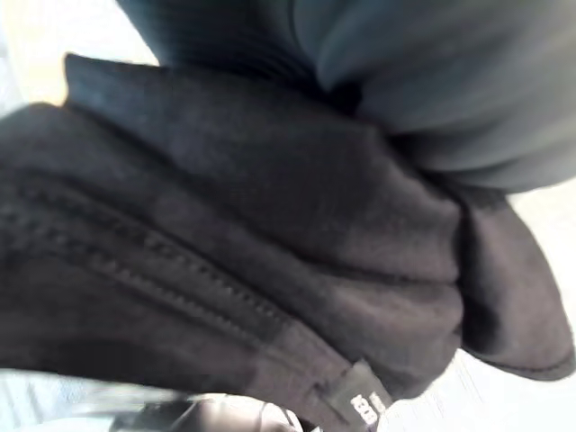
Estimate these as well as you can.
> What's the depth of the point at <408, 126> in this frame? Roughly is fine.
7 centimeters
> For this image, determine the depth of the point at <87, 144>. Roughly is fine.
7 centimeters
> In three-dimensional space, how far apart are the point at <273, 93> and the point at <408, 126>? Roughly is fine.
4 centimeters
